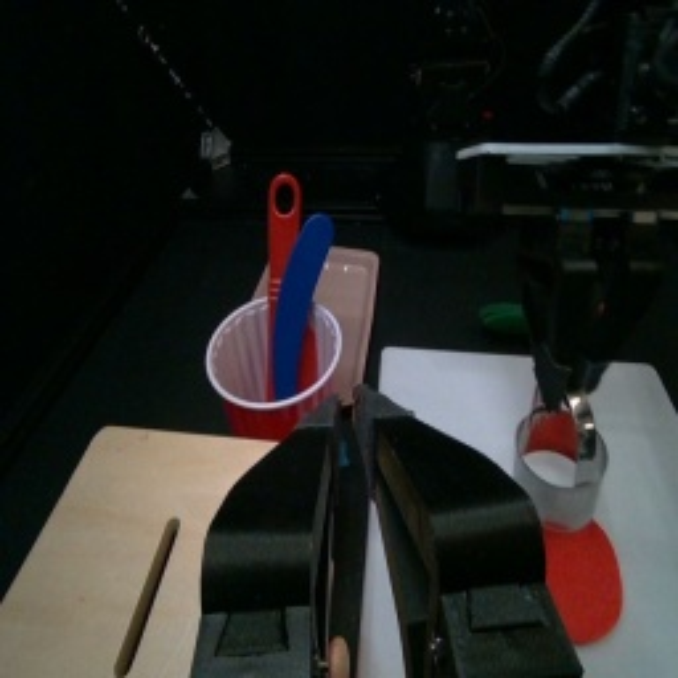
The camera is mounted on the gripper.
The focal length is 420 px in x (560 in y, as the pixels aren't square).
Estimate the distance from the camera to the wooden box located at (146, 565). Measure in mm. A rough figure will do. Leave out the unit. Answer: 198
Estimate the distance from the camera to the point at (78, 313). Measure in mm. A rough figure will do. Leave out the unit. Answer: 472
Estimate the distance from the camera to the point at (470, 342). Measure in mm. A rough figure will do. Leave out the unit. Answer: 430
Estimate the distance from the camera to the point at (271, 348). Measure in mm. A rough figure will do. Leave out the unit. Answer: 315
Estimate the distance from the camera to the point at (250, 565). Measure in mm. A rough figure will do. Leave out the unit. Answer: 70
